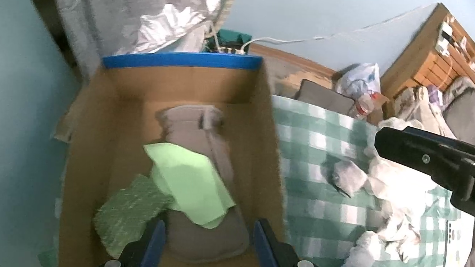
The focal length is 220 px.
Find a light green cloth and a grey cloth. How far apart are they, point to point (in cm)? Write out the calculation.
Light green cloth: pixel (189, 184), depth ≈ 26.2 cm
Grey cloth: pixel (209, 233), depth ≈ 26.7 cm
Difference across the image ≈ 6.6 cm
Depth difference = 26.7 − 26.2 = 0.5 cm
Total distance = √(difference across the image² + depth difference²) = √(6.6² + 0.5²) = 6.6 cm
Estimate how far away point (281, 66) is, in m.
1.287
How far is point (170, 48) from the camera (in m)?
0.704
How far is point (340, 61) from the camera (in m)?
1.131
